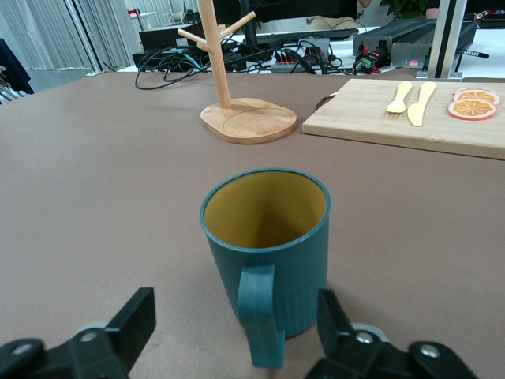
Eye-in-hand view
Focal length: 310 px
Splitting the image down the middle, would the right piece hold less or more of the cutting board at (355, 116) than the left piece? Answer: more
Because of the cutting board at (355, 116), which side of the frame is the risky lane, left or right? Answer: right
